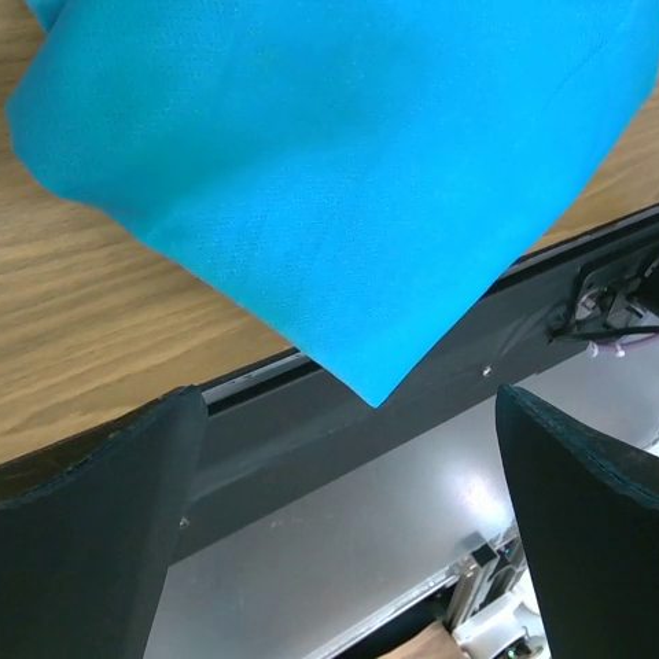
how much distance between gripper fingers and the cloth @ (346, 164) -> About 8.0 cm.
